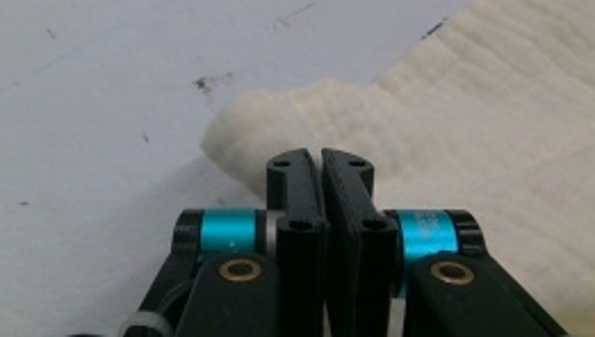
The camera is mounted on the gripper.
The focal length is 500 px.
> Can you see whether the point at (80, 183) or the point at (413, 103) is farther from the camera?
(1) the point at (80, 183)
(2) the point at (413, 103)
2
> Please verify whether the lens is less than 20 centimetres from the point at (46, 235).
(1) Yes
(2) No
1
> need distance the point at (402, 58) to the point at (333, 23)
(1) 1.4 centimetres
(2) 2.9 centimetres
2
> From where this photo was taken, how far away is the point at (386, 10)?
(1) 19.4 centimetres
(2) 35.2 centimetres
1
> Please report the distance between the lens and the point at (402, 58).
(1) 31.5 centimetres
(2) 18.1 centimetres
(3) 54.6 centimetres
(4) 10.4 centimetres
2
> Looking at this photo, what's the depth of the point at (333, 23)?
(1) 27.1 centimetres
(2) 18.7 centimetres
2
